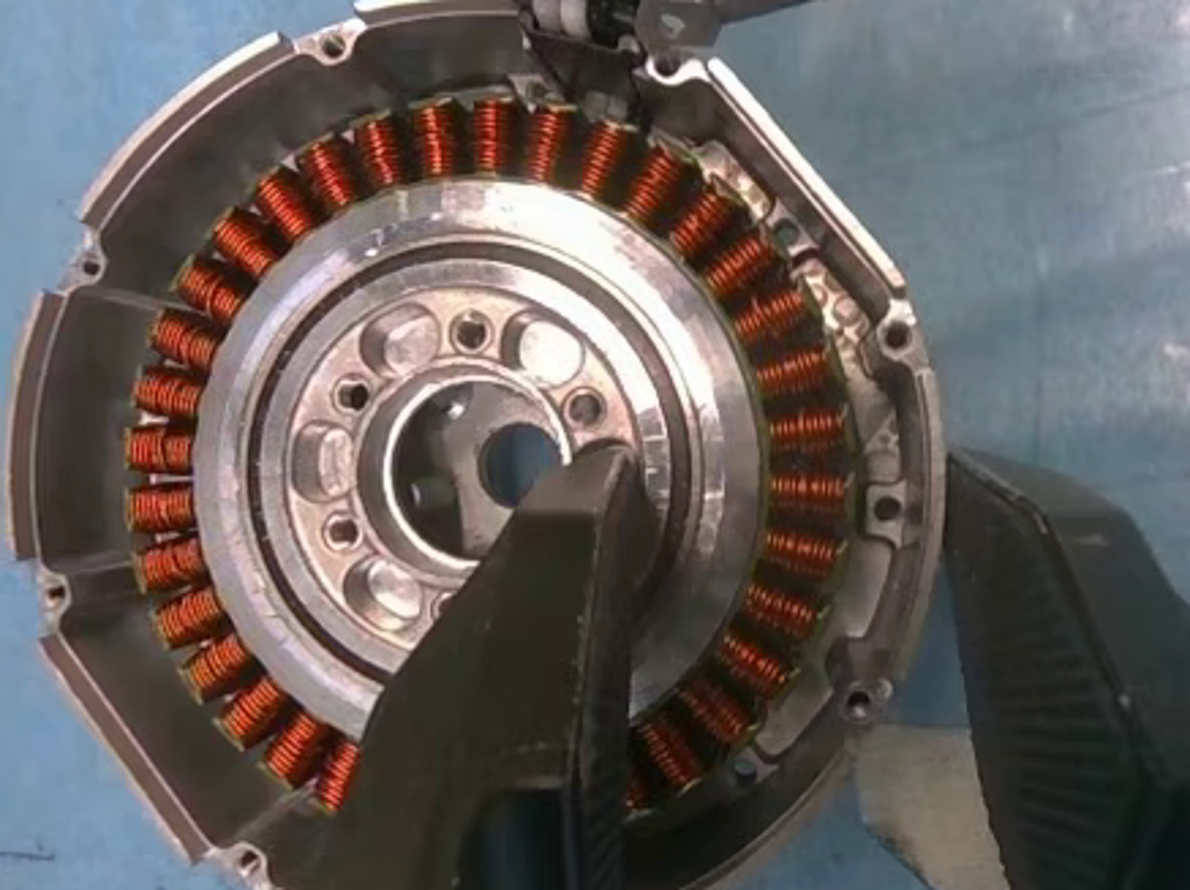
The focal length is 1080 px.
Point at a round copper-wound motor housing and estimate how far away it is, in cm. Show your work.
Location: (371, 257)
Edge pixels: (8, 445), (939, 468)
Span in the image = √((939 - 8)² + (468 - 445)²) = 931 px
Physical span ≈ 9.8 cm
Depth = focal length · physical span / span in the image = 1080 · 9.8 / 931 = 11.4 cm
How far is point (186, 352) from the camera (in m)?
0.121
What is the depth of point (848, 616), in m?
0.112
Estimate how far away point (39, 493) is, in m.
0.114
